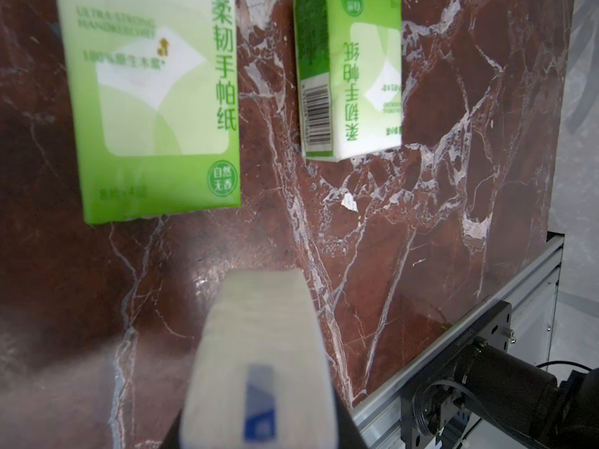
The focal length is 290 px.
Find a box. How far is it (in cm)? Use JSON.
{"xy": [346, 11], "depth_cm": 12.5}
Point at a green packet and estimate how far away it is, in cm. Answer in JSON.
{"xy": [146, 16], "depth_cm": 8.5}
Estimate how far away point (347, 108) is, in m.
0.133
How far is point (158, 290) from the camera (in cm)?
12.7
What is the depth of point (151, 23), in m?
0.085
